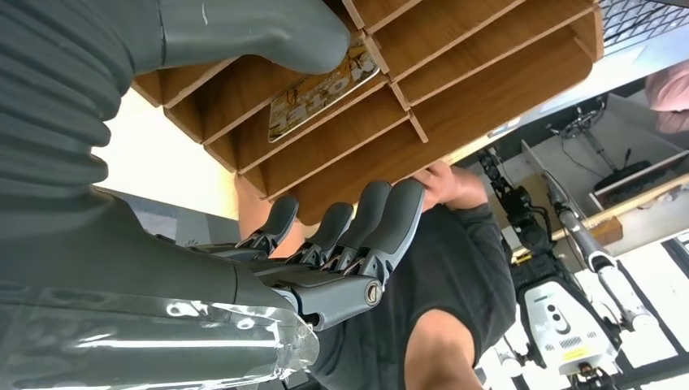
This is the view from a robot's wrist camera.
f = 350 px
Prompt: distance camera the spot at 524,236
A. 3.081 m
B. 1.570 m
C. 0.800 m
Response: B

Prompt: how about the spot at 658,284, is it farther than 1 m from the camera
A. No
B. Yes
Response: B

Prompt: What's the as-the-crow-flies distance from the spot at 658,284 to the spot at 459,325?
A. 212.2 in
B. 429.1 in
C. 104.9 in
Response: C

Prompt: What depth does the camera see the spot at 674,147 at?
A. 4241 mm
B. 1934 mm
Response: B

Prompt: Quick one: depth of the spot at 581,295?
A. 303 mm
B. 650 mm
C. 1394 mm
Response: C

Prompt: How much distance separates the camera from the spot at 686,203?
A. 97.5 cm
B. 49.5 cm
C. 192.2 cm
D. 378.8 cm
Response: C

